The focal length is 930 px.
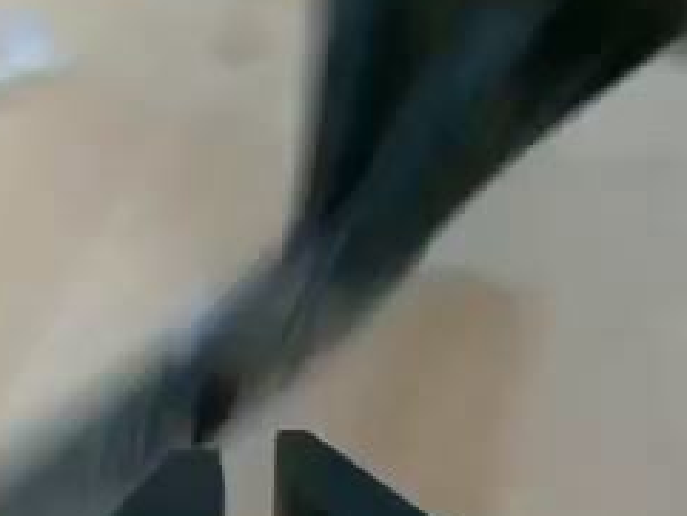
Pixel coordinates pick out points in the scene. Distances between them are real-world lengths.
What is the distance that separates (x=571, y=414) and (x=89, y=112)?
0.423ft

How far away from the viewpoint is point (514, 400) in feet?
0.628

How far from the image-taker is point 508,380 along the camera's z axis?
0.637 ft

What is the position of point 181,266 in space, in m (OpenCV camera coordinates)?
(-0.035, 0.002, 0.197)

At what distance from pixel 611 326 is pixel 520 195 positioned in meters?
0.039

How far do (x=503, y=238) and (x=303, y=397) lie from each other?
0.216ft

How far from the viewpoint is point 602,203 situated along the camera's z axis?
0.235 meters

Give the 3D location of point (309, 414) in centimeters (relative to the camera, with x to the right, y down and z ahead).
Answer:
(-0.7, 3.0, 17.9)

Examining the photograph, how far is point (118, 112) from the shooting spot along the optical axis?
0.224 metres

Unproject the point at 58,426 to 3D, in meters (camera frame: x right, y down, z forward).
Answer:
(-0.053, 0.032, 0.166)

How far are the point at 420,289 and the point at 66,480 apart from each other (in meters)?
0.087

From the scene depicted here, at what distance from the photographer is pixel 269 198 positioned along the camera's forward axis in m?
0.215

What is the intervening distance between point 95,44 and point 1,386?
0.356 feet

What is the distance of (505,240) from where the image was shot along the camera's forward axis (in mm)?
221

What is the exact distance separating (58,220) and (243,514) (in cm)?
7.9

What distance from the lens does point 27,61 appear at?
23.1 cm

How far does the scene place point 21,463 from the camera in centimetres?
16.0

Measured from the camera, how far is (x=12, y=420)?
165mm
